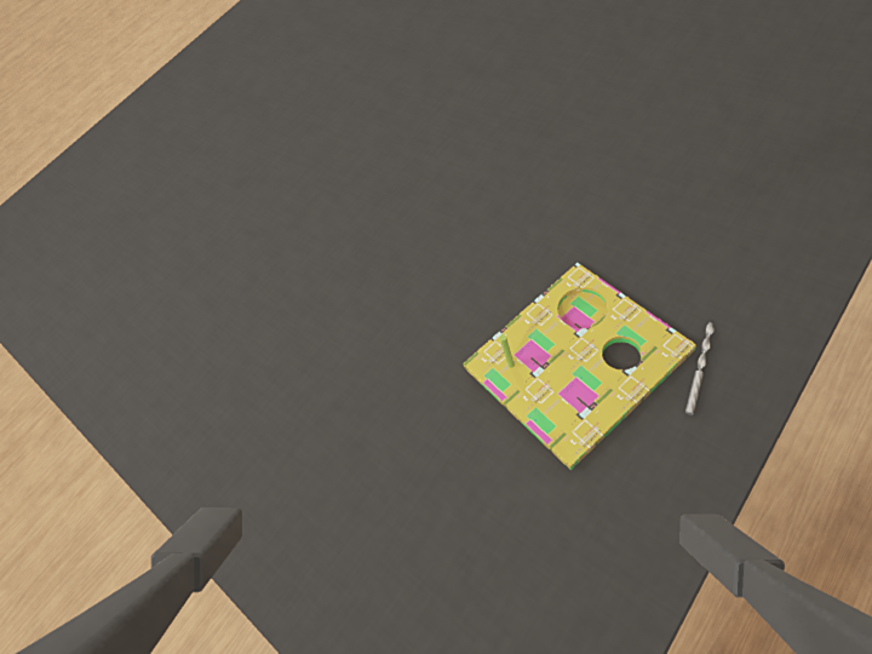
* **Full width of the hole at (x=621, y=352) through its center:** 31 mm
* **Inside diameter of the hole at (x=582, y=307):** 43 mm
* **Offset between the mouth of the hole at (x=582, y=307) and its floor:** 8 mm
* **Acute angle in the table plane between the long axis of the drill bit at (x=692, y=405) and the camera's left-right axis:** 66°
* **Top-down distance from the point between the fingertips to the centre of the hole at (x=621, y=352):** 207 mm
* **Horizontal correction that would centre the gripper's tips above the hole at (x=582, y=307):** 246 mm
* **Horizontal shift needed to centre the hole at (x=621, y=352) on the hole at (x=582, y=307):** 54 mm
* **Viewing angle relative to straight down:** 34°
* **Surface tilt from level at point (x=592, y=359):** 0°
